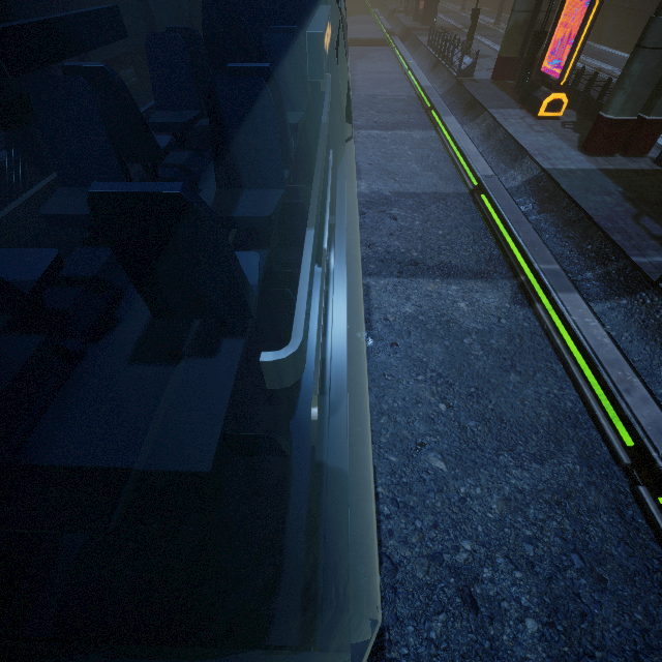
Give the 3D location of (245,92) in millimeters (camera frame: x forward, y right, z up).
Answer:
(2186, -563, 1574)

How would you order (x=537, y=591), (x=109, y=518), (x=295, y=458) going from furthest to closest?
(x=537, y=591) → (x=295, y=458) → (x=109, y=518)

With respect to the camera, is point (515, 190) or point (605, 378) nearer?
point (605, 378)

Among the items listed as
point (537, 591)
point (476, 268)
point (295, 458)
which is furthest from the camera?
point (476, 268)

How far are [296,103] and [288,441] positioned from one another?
369 centimetres

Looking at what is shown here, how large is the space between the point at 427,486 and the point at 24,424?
17.6 ft

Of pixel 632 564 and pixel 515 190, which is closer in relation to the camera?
pixel 632 564

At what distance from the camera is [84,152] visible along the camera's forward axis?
7.92ft

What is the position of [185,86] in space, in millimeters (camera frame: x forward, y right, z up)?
(3711, -1629, 2743)

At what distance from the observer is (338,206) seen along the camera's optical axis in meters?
5.27

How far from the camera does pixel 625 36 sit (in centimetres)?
2547

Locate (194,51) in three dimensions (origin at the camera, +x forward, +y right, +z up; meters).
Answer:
(4.01, -1.65, 3.39)

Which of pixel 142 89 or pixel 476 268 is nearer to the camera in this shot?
pixel 476 268

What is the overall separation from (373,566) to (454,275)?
23.5 ft

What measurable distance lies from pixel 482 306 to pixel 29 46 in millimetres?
8557

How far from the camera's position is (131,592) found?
8.64 ft

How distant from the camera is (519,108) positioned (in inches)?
625

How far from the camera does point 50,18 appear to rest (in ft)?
8.65

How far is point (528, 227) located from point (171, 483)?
10.8m

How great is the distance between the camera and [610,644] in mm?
4203

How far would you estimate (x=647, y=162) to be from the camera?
37.9 feet

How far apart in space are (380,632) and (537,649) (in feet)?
6.48

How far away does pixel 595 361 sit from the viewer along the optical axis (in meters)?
6.29
